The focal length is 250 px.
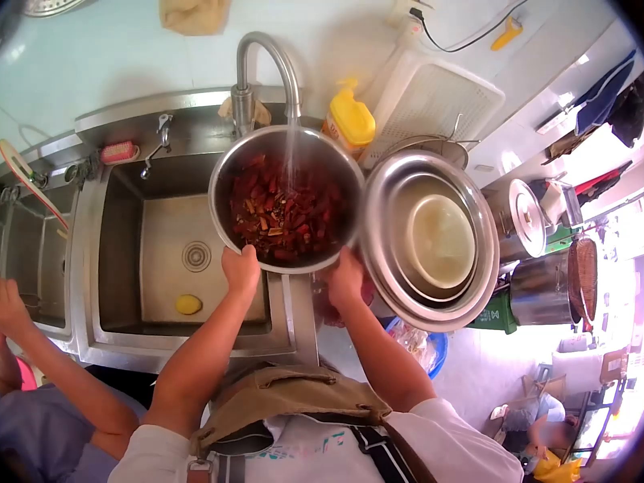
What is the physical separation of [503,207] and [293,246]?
47.75 inches

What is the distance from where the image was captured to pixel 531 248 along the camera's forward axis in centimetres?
103.5

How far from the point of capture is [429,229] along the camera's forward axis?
66.7 centimetres

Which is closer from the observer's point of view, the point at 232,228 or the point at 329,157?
the point at 232,228

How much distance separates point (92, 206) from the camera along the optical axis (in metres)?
0.474

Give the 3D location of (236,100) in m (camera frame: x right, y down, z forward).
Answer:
(-0.186, -0.312, 0.460)

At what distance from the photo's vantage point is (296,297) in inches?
23.56

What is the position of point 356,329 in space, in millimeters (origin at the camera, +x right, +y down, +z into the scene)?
(65, 163, 441)

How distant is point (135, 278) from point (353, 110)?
0.863 meters

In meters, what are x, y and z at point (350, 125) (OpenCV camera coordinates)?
(0.068, -0.265, 0.522)

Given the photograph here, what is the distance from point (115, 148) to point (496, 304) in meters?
2.112

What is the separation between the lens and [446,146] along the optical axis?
668 millimetres

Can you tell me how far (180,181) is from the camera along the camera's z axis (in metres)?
0.956

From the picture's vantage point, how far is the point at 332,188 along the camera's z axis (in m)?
0.601

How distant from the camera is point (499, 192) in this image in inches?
45.72

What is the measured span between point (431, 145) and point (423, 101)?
152mm

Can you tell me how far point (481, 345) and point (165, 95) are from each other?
2500 mm

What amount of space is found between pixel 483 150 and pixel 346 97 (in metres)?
1.320

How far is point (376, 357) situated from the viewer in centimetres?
40.8
